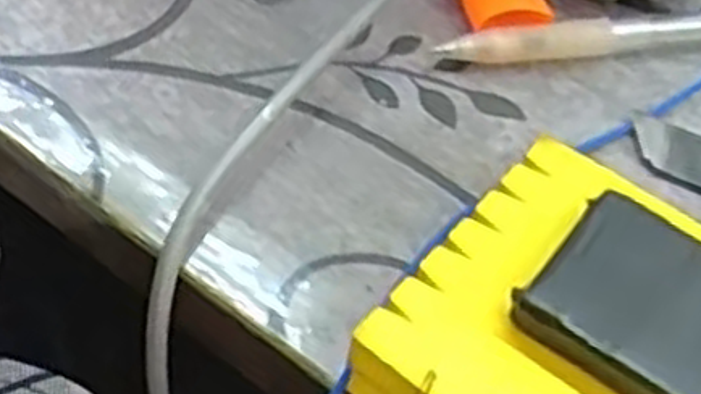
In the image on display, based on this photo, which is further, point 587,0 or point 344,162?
point 587,0

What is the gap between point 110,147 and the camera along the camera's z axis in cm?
28.9

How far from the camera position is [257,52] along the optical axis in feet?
1.03

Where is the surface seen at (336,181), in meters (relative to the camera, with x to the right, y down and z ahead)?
(-0.004, -0.004, 0.289)

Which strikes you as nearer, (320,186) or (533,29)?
(320,186)

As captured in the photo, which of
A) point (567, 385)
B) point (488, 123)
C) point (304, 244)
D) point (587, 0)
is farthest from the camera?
point (587, 0)

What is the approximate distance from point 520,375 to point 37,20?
0.18 m

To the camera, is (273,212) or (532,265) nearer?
(532,265)

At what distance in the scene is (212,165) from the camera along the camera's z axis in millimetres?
289

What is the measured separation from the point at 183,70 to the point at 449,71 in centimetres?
7.8

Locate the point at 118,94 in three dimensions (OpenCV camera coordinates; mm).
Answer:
(-67, -29, 302)

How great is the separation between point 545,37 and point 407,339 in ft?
0.40

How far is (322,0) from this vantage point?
32.9 centimetres

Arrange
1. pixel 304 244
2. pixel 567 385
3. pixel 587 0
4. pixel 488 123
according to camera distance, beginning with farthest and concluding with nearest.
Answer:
pixel 587 0, pixel 488 123, pixel 304 244, pixel 567 385

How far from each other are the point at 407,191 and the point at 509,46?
59 mm

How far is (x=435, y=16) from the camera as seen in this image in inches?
13.15

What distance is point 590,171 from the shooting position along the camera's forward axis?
26.5 centimetres

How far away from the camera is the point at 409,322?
0.24 meters

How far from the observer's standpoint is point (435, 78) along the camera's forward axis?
31.5 cm

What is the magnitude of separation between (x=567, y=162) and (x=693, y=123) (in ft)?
0.20

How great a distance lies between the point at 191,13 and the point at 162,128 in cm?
4.9

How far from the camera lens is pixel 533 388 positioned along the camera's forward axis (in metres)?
0.23

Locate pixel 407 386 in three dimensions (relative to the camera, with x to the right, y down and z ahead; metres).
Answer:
(0.012, 0.039, 0.230)
